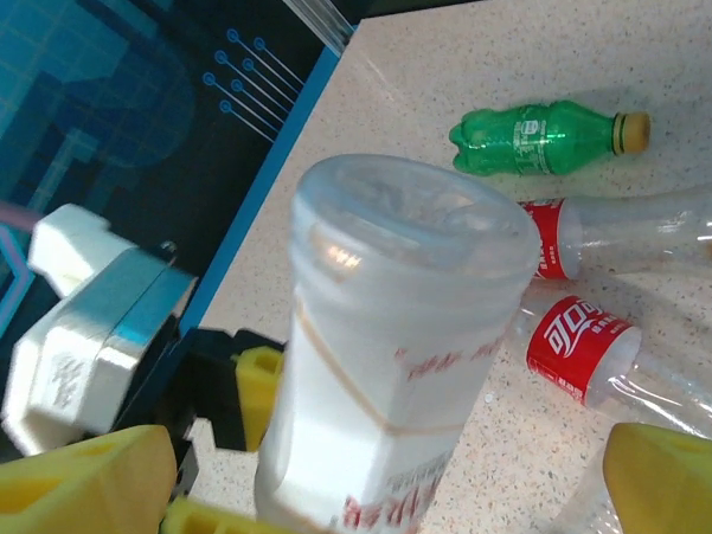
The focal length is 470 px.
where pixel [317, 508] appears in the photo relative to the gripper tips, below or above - below
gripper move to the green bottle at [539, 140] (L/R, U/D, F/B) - 0.12 m to the right, then 0.01 m up, then 0.31 m forward
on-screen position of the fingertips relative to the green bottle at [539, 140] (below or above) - below
